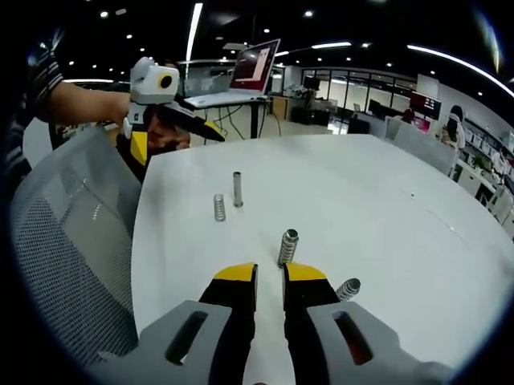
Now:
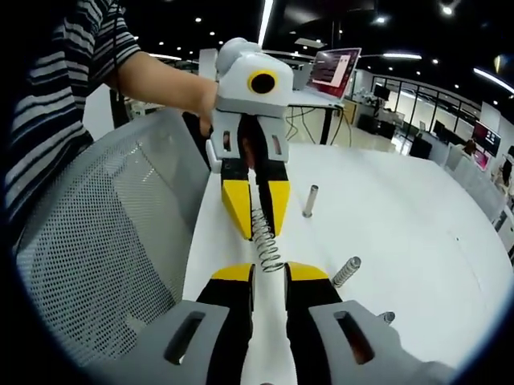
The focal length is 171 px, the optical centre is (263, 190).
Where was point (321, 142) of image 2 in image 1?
[251, 137]
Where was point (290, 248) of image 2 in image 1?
[227, 240]
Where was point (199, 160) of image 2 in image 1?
[130, 176]
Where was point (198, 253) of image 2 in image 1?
[141, 266]
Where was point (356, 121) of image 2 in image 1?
[288, 115]
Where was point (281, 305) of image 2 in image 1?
hidden
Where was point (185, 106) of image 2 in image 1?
[107, 122]
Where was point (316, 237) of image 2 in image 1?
[253, 223]
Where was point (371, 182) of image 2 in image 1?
[304, 162]
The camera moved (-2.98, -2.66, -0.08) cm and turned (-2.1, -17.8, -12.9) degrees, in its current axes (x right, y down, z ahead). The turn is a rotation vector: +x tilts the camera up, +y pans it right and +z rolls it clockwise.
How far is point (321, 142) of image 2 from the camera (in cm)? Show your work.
In image 1: (251, 137)
Lens distortion: small
With the camera's turn undone = (251, 137) rotated by (2.1, 17.8, 12.9) degrees = (318, 133)
Parallax in y = 133 - 142 = -9 px, too small to triangulate
Depth by eye: about 81.8 cm
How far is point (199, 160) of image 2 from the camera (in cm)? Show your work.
In image 1: (130, 176)
Lens distortion: too large to triangulate
Depth by eye: about 35.7 cm
